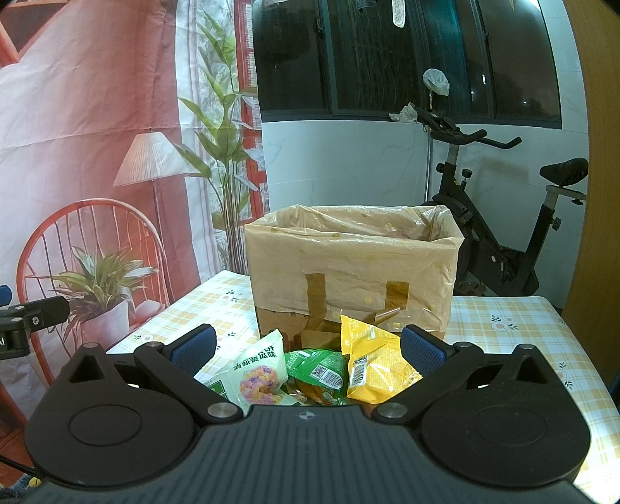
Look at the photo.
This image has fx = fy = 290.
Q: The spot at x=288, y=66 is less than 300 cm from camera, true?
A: Yes.
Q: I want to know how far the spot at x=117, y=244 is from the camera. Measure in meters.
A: 0.555 m.
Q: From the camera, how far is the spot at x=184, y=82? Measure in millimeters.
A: 646 mm.
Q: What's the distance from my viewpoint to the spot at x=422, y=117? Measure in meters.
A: 1.299 m.
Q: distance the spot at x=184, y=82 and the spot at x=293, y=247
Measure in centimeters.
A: 62.7 cm.
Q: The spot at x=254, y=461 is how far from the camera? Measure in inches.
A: 1.6 in.
